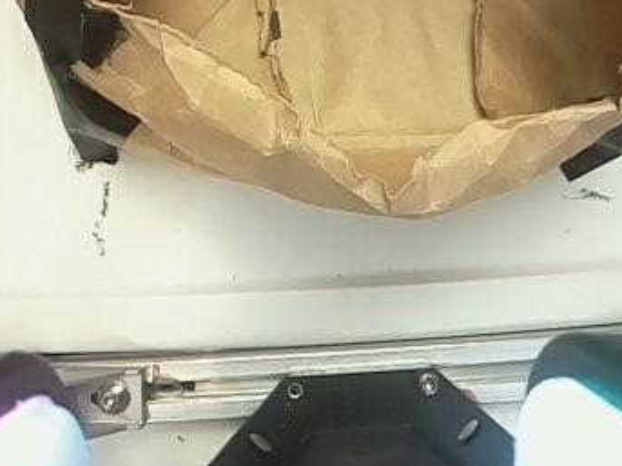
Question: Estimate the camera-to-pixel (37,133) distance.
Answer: 28.8 centimetres

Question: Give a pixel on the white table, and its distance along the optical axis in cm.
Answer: (330,254), 29.0 centimetres

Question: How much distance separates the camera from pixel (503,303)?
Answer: 29.2 centimetres

